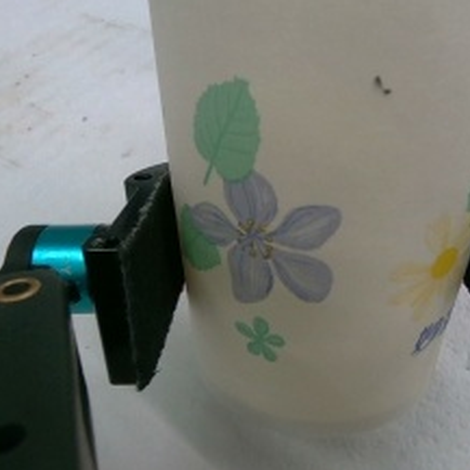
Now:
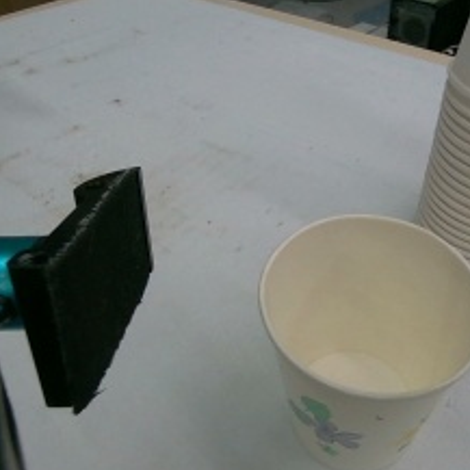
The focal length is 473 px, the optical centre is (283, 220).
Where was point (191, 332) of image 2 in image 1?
hidden
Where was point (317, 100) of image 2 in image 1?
out of view
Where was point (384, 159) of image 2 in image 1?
hidden
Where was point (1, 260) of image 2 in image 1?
on the gripper
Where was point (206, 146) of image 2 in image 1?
[88, 20]
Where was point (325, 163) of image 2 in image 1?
hidden
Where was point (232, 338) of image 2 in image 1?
hidden
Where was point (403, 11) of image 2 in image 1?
out of view
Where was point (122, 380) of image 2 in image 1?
out of view
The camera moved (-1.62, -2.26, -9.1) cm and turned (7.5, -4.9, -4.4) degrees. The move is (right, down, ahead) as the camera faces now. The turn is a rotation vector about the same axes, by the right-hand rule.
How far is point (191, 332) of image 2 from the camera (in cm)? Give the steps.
In image 1: hidden, so can't triangulate
Estimated depth ≈ 23.5 cm
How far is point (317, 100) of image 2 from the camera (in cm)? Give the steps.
In image 1: out of view, so can't triangulate
Estimated depth ≈ 41.4 cm
